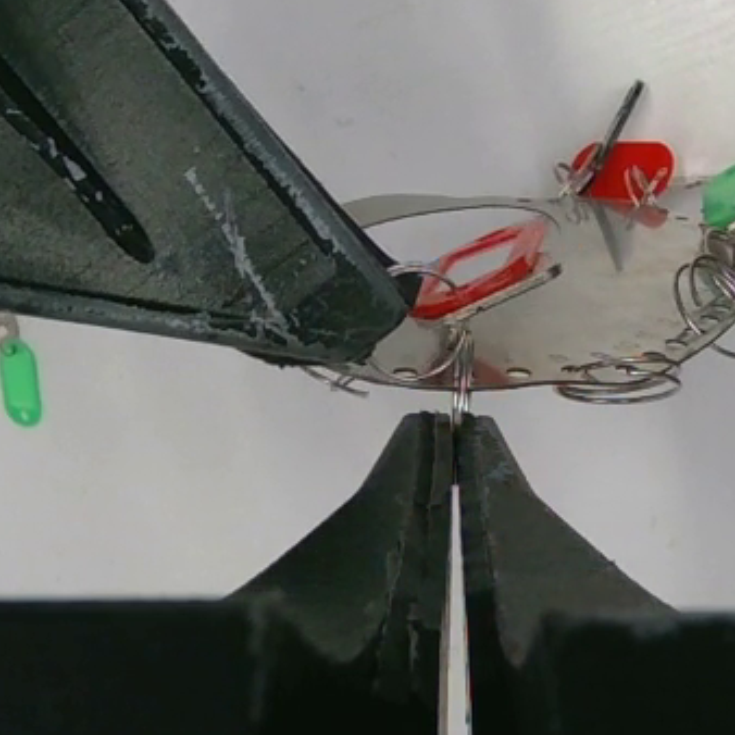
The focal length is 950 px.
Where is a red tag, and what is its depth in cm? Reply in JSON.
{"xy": [638, 166], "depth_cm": 34.9}
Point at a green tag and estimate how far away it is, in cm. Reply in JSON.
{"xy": [18, 372], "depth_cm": 48.8}
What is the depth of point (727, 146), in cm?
34.2
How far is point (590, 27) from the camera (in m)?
0.345
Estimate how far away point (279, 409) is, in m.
0.444
